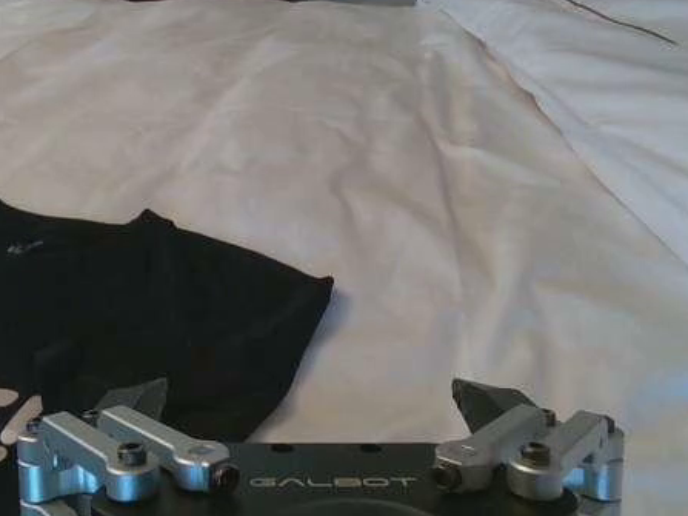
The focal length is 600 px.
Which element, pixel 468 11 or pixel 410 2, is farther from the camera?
pixel 410 2

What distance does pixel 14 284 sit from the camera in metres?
0.430

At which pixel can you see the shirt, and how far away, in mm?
(30,296), 422 mm

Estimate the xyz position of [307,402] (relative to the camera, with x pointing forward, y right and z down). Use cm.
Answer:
(36.8, -2.3, 8.8)

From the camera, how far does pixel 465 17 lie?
1.052m

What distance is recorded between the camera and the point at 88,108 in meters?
0.726

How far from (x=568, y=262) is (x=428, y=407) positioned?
0.187 metres

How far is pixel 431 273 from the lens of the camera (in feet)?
1.551

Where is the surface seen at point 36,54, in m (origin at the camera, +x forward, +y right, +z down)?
(0.910, -0.490, -0.325)

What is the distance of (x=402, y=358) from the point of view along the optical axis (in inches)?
15.83

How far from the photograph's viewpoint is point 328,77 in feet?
2.629

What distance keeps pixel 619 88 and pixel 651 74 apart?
0.030 metres

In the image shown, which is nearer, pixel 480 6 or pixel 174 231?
pixel 174 231

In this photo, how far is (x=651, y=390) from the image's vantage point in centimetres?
37.6

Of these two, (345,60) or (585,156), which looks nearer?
(585,156)

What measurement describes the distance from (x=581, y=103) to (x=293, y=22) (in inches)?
26.94

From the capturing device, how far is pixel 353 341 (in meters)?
0.413

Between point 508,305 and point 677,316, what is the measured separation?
4.38 inches
